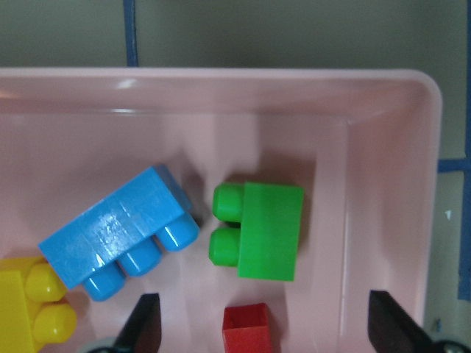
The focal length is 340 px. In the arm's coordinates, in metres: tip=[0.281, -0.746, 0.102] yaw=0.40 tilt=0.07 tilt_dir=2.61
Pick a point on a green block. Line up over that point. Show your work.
Green block: at (262, 248)
Where the gripper would land: (260, 262)
Gap right in the image ≈ 0.001 m
Gap up in the image ≈ 0.009 m
Image right, in the arm's axes = (cos(yaw), sin(yaw)) = (cos(0.40), sin(0.40)) = (0.921, 0.389)
Image up, in the arm's axes = (-sin(yaw), cos(yaw)) = (-0.389, 0.921)
Move = gap right × image right + gap up × image up = 0.001 × (0.921, 0.389) + 0.009 × (-0.389, 0.921) = (-0.003, 0.009) m
Target = tip + move = (0.281, -0.746) + (-0.003, 0.009) = (0.278, -0.737) m
Length of the move = √((-0.003)² + 0.009²) = 0.009 m
Lined up before the move (within 0.02 m)? 0.009 < 0.02, so yes
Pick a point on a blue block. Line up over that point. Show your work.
Blue block: at (113, 233)
Where the gripper would land: (260, 262)
Gap right in the image ≈ -0.094 m
Gap up in the image ≈ 0.021 m
Image right, in the arm's axes = (cos(yaw), sin(yaw)) = (cos(0.40), sin(0.40)) = (0.921, 0.389)
Image up, in the arm's axes = (-sin(yaw), cos(yaw)) = (-0.389, 0.921)
Move = gap right × image right + gap up × image up = -0.094 × (0.921, 0.389) + 0.021 × (-0.389, 0.921) = (-0.095, -0.017) m
Target = tip + move = (0.281, -0.746) + (-0.095, -0.017) = (0.186, -0.763) m
Length of the move = √((-0.095)² + (-0.017)²) = 0.097 m
Lined up before the move (within 0.02 m)? 0.097 ≥ 0.02, so no
